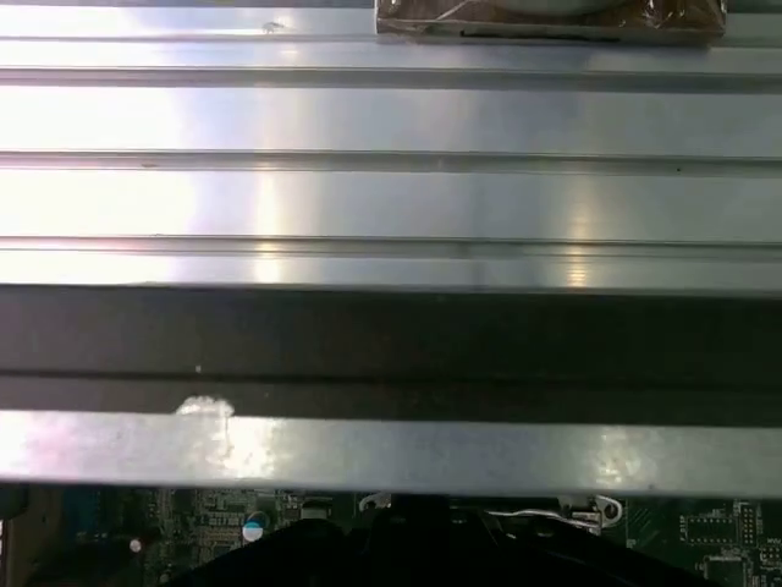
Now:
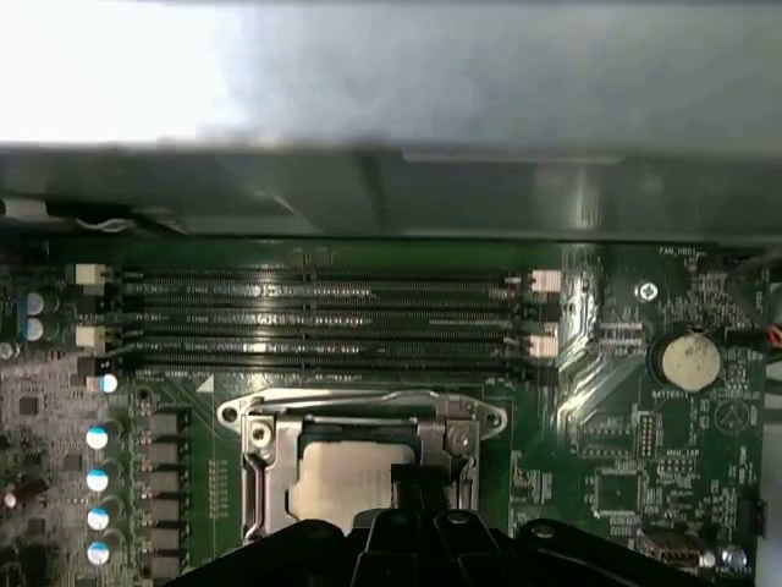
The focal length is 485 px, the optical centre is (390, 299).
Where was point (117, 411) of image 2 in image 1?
[266, 504]
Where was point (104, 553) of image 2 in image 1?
out of view
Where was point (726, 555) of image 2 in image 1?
out of view
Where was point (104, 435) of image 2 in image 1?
[260, 529]
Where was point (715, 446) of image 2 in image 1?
out of view
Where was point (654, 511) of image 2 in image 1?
out of view
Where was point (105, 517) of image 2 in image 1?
out of view
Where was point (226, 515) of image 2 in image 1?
out of view
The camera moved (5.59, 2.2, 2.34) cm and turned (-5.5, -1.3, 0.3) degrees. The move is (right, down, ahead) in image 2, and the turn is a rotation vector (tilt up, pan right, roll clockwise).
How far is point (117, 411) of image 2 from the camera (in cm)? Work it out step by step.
Match in image 1: (266, 504)
Lens distortion: small
Corrected for the turn = (266, 504) rotated by (5.5, 1.3, -0.3) degrees = (283, 451)
Disparity in x = 283 − 117 = 166 px
Pixels from centre = 283 − 390 = -107 px
Depth = (focal length × move right − pixels from centre × move ahead) / disparity = (485 × 5.59 − (-107) × 2.34) / 166 = (2711.15 − (-250.38)) / 166 = 2961.53 / 166 = 17.8 cm
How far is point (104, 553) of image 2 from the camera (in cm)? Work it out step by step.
Match in image 1: out of view, so can't triangulate
Estimated depth ≈ 17.0 cm
